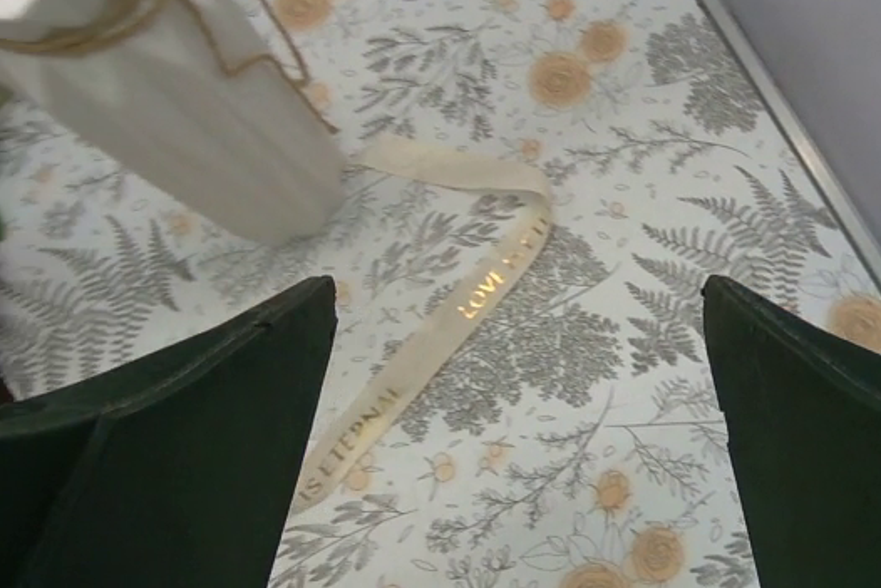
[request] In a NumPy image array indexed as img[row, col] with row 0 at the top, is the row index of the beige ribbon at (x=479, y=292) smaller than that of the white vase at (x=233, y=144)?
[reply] no
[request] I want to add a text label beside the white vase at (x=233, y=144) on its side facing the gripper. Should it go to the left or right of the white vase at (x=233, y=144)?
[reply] right
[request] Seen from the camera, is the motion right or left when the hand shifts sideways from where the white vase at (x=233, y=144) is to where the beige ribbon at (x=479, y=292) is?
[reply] right
